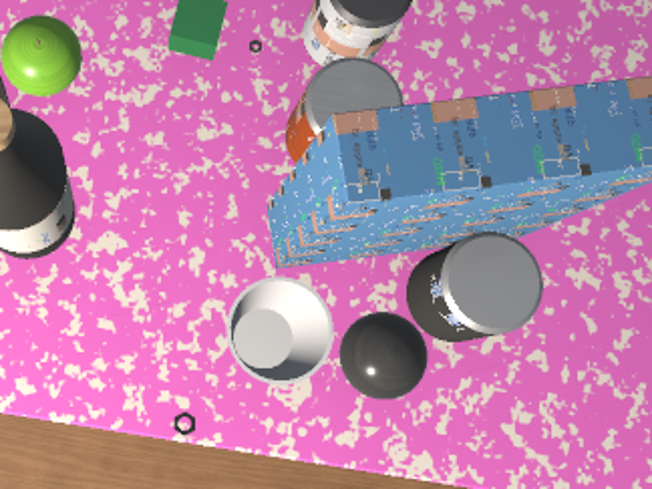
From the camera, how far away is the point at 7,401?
86.9 cm

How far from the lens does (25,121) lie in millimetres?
689

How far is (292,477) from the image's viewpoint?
1.637 m

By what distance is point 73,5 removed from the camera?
3.025 ft

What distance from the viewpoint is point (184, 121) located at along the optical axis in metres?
0.925

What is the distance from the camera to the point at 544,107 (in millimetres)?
661

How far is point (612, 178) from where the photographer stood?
0.686 metres

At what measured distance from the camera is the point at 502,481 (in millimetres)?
929

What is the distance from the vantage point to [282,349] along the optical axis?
35.79 inches
